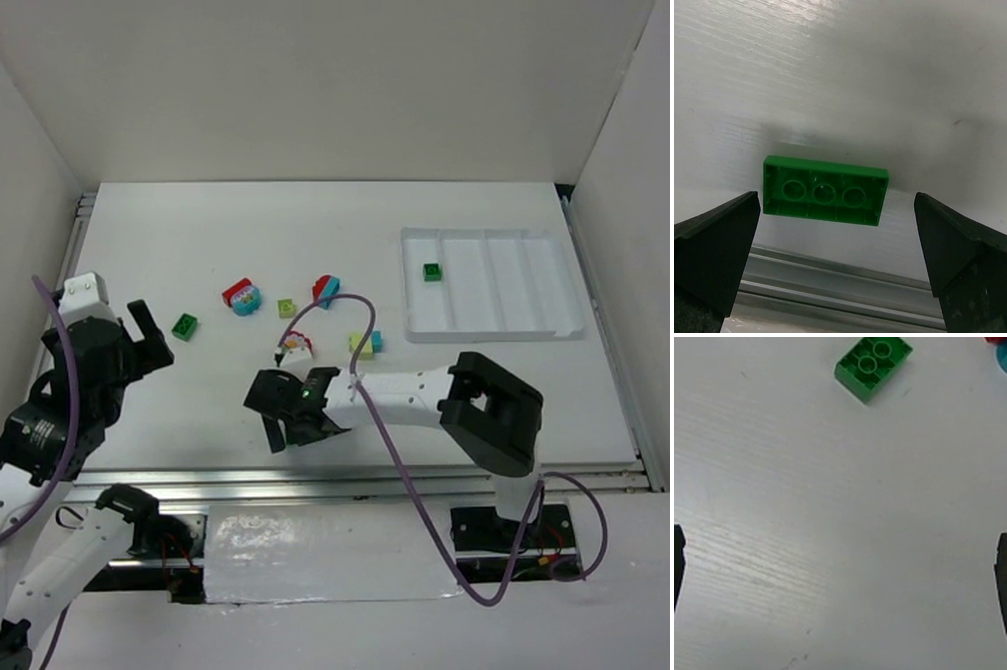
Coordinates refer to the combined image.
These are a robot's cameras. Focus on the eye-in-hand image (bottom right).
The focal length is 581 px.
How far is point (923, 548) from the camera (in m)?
0.399
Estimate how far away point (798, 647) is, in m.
0.372
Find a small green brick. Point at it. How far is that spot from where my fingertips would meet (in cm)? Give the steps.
Where the fingertips would meet: pixel (835, 544), depth: about 14.9 cm
Small green brick: pixel (876, 362), depth: about 39.6 cm
Forward = object depth - fingertip depth = 39.6 - 14.9 = 24.7 cm
Right of the fingertips: about 1.8 cm
Down from the fingertips: about -9.6 cm
Total distance = sqrt(forward^2 + right^2 + down^2) = sqrt(24.7^2 + 1.8^2 + (-9.6)^2) = 26.6 cm
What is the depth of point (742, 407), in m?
0.402
